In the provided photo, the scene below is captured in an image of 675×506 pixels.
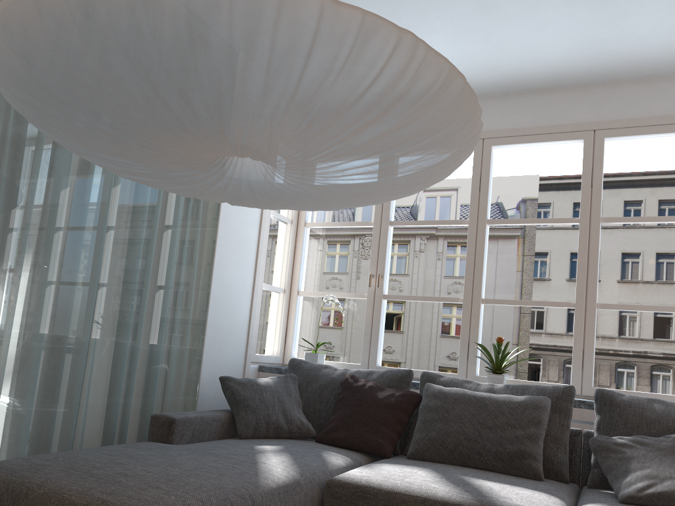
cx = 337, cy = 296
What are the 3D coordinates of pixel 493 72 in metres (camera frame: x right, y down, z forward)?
(0.98, -1.42, 3.67)

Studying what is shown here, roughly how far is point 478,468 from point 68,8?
248cm

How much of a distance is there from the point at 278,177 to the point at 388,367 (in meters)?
2.34

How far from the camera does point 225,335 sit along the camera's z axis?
12.2 feet

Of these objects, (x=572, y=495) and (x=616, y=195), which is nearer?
(x=572, y=495)

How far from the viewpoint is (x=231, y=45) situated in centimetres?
122

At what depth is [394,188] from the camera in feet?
6.28

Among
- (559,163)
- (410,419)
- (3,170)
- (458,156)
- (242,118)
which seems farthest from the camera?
(559,163)

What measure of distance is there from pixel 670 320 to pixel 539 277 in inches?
474

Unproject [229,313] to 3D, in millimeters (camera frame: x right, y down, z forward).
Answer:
(-694, 110, 3755)

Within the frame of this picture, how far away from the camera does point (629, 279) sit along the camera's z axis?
5277cm

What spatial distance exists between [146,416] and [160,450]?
0.65 meters

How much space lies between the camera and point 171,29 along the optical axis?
3.93 ft

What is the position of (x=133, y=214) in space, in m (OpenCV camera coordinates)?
(-1.04, -0.42, 2.98)

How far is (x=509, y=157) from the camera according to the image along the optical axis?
28.3m

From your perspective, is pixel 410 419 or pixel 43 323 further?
pixel 410 419

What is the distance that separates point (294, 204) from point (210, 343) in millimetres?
1708

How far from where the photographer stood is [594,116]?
366cm

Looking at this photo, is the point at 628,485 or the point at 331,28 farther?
the point at 628,485

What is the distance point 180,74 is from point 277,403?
7.38 feet

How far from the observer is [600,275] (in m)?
54.3

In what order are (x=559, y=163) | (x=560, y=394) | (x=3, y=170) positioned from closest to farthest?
(x=3, y=170) < (x=560, y=394) < (x=559, y=163)

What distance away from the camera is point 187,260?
3368 mm
